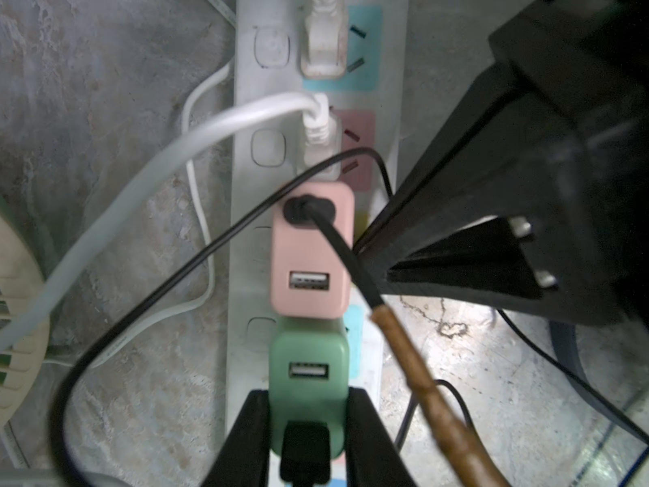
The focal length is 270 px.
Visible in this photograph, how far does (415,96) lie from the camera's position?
0.500 ft

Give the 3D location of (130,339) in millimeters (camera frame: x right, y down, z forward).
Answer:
(-121, 56, 161)

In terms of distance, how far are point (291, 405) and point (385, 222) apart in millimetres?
66

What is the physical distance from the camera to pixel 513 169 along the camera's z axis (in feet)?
0.208

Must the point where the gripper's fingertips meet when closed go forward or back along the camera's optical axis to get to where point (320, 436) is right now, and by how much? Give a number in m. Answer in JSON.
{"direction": "back", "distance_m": 0.024}

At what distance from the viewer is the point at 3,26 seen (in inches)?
5.89

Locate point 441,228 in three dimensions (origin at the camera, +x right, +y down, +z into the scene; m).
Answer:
(0.035, -0.004, 0.084)

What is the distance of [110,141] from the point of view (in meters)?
0.153

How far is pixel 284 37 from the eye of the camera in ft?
0.406

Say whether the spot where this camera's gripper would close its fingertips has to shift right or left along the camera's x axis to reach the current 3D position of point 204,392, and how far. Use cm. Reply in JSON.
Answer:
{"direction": "left", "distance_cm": 6.9}

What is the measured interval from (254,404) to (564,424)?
19.0 cm

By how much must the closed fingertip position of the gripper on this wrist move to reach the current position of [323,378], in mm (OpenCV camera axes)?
(6, -16, -18)

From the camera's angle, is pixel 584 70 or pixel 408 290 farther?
pixel 408 290

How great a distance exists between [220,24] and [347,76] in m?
0.085

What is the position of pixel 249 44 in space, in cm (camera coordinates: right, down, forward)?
(-3.5, -8.6, 12.5)

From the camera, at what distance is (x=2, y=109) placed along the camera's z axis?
0.500ft

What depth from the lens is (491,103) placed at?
0.078 m

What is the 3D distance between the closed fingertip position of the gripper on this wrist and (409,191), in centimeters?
7.6

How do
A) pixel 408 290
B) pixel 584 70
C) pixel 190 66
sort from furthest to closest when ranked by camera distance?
1. pixel 190 66
2. pixel 408 290
3. pixel 584 70

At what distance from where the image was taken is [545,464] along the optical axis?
0.547ft

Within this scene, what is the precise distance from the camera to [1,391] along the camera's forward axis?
12.5cm

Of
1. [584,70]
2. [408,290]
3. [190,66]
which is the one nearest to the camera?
[584,70]

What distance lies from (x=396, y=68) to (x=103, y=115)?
164 millimetres

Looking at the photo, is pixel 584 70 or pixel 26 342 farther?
pixel 26 342

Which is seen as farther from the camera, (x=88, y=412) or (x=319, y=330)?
(x=88, y=412)

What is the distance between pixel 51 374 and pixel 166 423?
0.080m

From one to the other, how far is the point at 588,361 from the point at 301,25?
0.737ft
